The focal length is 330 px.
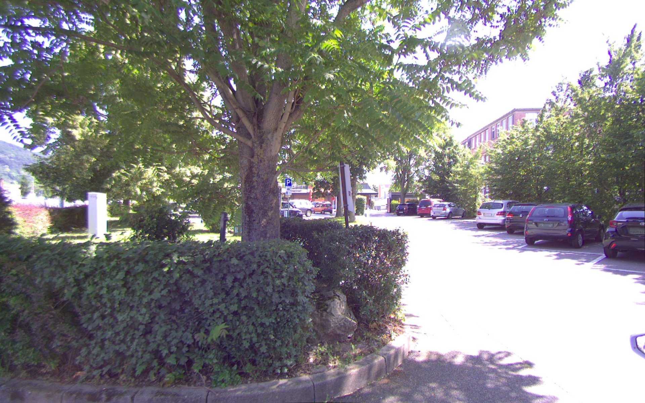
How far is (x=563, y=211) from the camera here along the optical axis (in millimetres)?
11161

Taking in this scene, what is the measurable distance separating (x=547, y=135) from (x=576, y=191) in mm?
3094

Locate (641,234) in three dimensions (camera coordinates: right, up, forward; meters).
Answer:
(8.07, -0.75, 8.44)

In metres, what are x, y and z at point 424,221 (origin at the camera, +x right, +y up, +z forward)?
(6.85, -1.16, 22.81)

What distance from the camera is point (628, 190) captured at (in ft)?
43.1

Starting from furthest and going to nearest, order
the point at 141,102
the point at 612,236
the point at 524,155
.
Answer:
the point at 524,155 → the point at 612,236 → the point at 141,102

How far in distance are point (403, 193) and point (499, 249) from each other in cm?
4147

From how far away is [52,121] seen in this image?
434 cm

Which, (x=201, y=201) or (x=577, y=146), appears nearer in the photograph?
(x=201, y=201)

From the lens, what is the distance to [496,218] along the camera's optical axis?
59.2 ft

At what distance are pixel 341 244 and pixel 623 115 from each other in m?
14.5

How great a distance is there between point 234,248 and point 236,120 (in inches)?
70.8

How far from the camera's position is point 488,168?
2496 centimetres

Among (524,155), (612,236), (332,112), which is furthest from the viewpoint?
(524,155)

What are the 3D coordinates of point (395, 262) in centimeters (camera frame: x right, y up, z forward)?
(189, -150, 887)

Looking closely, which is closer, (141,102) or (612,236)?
(141,102)

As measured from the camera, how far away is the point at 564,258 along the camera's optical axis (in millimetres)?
8806

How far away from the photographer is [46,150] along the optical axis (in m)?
14.0

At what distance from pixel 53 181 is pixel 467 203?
2815 centimetres

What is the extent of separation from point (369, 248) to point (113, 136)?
392 centimetres

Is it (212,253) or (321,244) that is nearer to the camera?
(321,244)

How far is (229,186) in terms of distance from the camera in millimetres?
7090

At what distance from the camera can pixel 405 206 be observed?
124 feet
